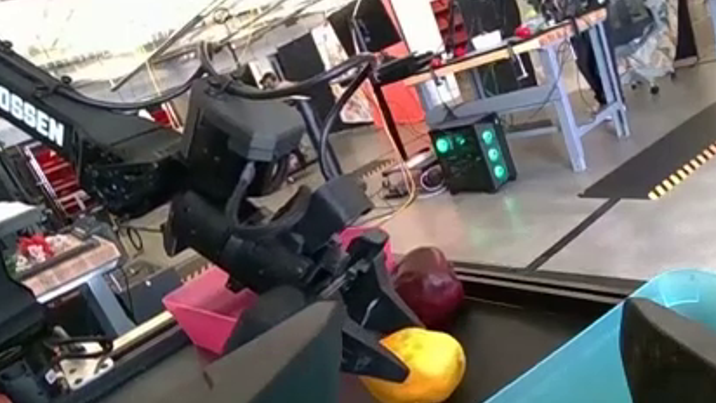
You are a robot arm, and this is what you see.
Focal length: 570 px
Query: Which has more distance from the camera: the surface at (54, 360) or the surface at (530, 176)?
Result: the surface at (530, 176)
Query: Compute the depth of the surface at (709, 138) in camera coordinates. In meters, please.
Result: approximately 2.99 m
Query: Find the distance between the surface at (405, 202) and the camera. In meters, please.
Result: approximately 4.30 m
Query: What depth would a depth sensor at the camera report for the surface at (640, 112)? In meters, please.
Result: approximately 4.01 m
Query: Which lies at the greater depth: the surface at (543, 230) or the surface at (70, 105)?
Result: the surface at (543, 230)
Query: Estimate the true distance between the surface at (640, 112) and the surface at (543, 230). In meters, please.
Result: approximately 1.89 m
